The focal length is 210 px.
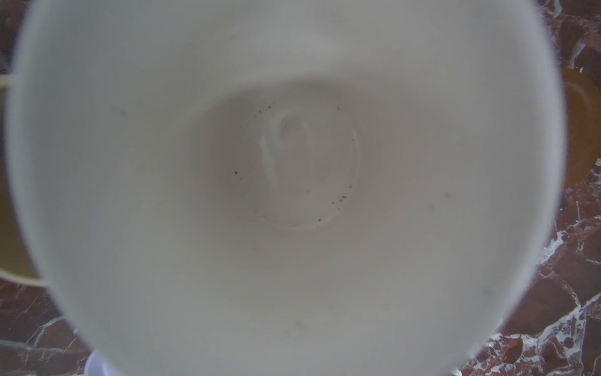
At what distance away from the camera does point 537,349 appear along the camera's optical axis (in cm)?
23.5

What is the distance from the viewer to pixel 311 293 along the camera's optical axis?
64 mm

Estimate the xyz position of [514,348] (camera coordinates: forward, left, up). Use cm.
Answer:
(23.3, -23.9, -16.7)

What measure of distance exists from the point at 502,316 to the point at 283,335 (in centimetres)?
4.8

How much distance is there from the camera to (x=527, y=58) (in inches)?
1.39

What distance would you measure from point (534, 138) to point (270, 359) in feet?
0.219

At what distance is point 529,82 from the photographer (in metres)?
0.035

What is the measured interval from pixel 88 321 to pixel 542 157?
0.247ft

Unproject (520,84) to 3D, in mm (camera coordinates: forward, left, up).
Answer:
(36, -38, 16)

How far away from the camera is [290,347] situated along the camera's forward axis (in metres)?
0.055

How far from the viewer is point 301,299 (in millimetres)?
62

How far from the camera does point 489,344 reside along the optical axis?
9.04 inches

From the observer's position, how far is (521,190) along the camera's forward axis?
3.6cm

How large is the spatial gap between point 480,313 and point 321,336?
0.118 ft

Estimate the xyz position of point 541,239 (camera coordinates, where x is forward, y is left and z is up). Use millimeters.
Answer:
(34, -39, -8)

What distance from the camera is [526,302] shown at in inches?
8.99
